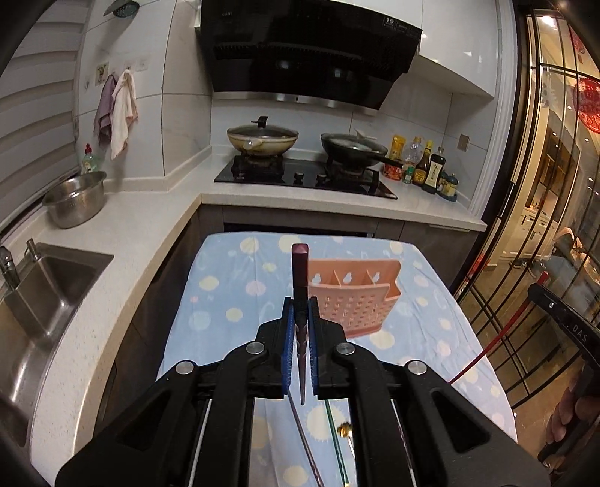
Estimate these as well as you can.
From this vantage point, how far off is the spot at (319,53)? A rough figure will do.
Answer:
Roughly 729 mm
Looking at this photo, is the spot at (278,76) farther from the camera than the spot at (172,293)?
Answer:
Yes
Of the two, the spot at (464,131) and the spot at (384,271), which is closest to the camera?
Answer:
The spot at (384,271)
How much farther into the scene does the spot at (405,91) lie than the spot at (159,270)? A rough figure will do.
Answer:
Roughly 580 mm
